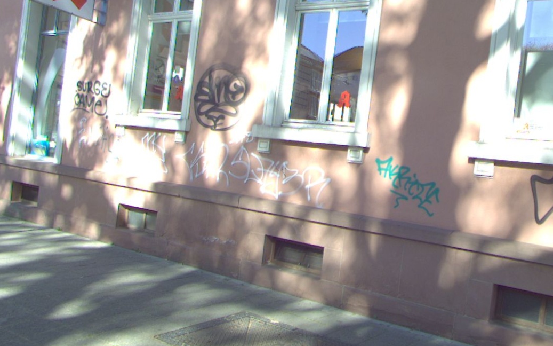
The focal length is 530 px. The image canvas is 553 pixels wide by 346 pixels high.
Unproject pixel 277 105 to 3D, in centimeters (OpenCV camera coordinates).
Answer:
(2, -71, 588)

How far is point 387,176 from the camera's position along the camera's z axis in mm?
4885

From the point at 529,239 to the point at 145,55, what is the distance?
5.63 metres

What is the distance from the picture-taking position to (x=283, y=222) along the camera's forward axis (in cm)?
556

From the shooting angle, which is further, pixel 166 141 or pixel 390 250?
pixel 166 141

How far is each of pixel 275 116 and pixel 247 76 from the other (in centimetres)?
58

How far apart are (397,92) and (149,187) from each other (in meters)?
3.49

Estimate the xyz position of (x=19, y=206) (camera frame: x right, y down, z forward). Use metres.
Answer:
(-3.86, 0.51, 8.86)

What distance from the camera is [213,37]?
653 centimetres

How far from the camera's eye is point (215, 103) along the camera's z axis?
635cm

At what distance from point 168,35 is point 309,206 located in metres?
3.87

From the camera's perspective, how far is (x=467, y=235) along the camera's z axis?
4.32 metres

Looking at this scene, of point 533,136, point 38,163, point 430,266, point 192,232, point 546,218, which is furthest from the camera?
point 38,163

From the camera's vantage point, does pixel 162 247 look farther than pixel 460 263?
Yes

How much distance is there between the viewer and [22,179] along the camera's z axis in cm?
890

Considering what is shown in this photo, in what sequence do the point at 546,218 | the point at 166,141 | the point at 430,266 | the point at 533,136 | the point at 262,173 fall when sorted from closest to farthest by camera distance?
the point at 546,218 → the point at 533,136 → the point at 430,266 → the point at 262,173 → the point at 166,141

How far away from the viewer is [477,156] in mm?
4292

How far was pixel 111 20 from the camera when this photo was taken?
7837mm

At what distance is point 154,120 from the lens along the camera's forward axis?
6987 mm

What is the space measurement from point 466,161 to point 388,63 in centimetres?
122

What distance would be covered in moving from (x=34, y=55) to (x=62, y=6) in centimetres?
219

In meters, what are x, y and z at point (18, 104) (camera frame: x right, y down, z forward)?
(-4.04, -1.04, 9.32)

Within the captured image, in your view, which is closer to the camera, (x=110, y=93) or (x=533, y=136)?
(x=533, y=136)
